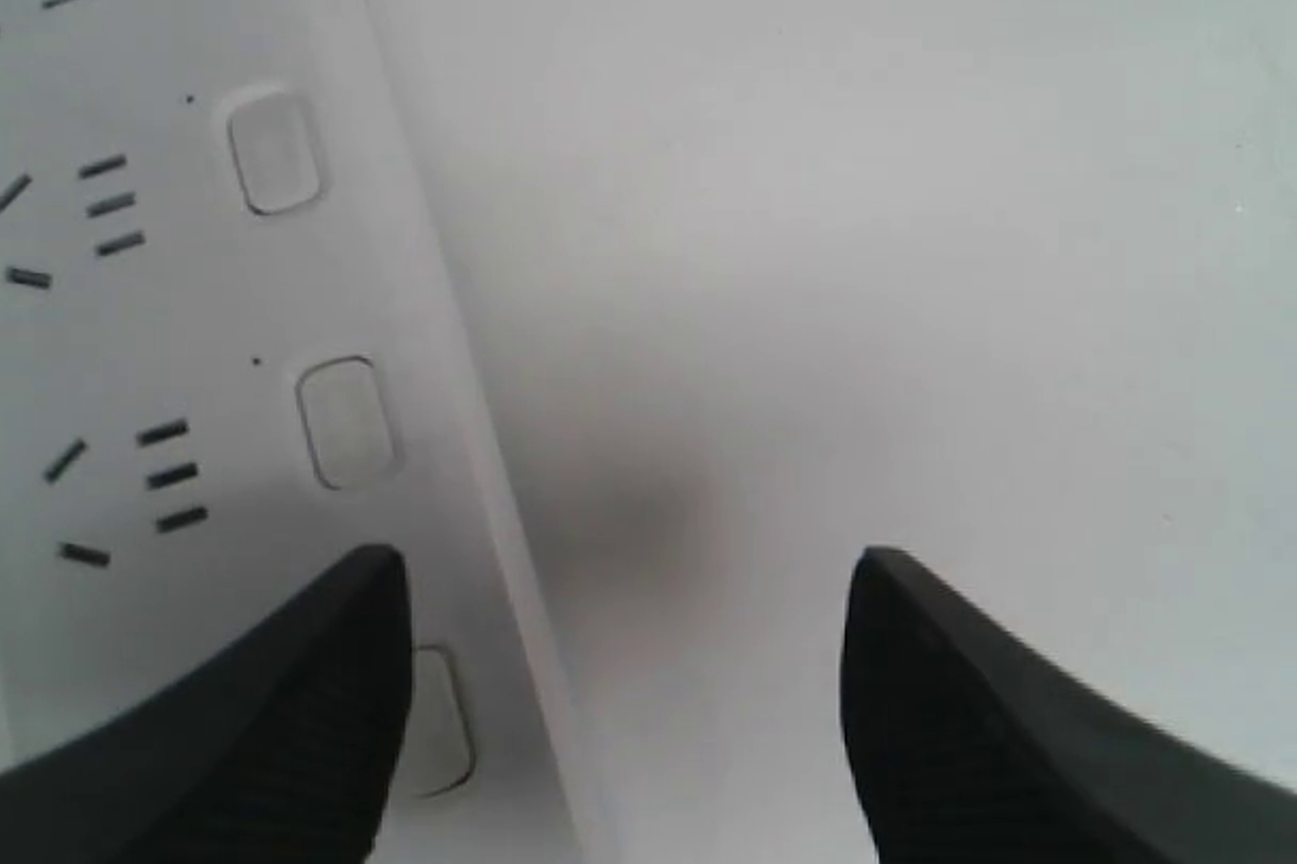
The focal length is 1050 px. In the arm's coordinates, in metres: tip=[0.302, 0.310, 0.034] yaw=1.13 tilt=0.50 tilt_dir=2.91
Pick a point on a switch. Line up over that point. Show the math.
Switch: pixel (269, 129)
Spot straight below the gripper: (647, 638)
Offset right in the picture ≈ -0.056 m
Offset up in the picture ≈ 0.075 m
Picture right, in the arm's axes = (cos(yaw), sin(yaw)) = (cos(1.13), sin(1.13)) = (0.427, 0.904)
Picture up, in the arm's axes = (-sin(yaw), cos(yaw)) = (-0.904, 0.427)
Move = offset right · picture right + offset up · picture up = -0.056 · (0.427, 0.904) + 0.075 · (-0.904, 0.427) = (-0.092, -0.019) m
Target = tip + move = (0.302, 0.310) + (-0.092, -0.019) = (0.210, 0.291) m
Distance to move = √((-0.092)² + (-0.019)²) = 0.094 m
Lined up to begin with (within 0.02 m)? 0.094 ≥ 0.02, so no
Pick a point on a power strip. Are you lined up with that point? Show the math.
Power strip: pixel (203, 361)
Spot straight below the gripper: (647, 638)
Offset right in the picture ≈ -0.063 m
Offset up in the picture ≈ 0.040 m
Picture right, in the arm's axes = (cos(yaw), sin(yaw)) = (cos(1.13), sin(1.13)) = (0.427, 0.904)
Picture up, in the arm's axes = (-sin(yaw), cos(yaw)) = (-0.904, 0.427)
Move = offset right · picture right + offset up · picture up = -0.063 · (0.427, 0.904) + 0.040 · (-0.904, 0.427) = (-0.063, -0.040) m
Target = tip + move = (0.302, 0.310) + (-0.063, -0.040) = (0.239, 0.270) m
Distance to move = √((-0.063)² + (-0.040)²) = 0.075 m
Lined up (within 0.02 m)? 0.075 ≥ 0.02, so no
